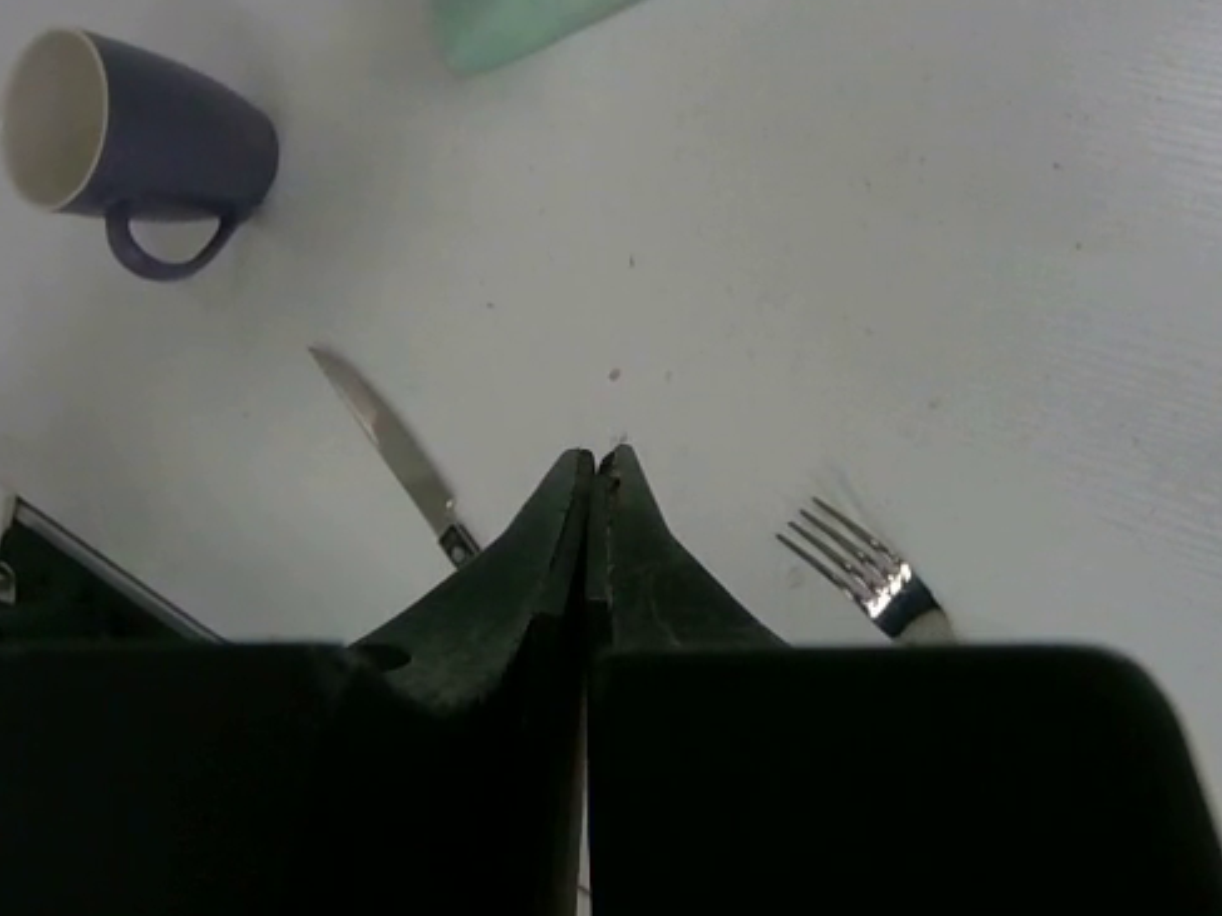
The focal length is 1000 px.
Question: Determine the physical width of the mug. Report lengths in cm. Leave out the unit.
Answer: 8.1

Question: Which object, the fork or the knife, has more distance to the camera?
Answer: knife

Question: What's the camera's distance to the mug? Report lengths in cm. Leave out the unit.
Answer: 41.7

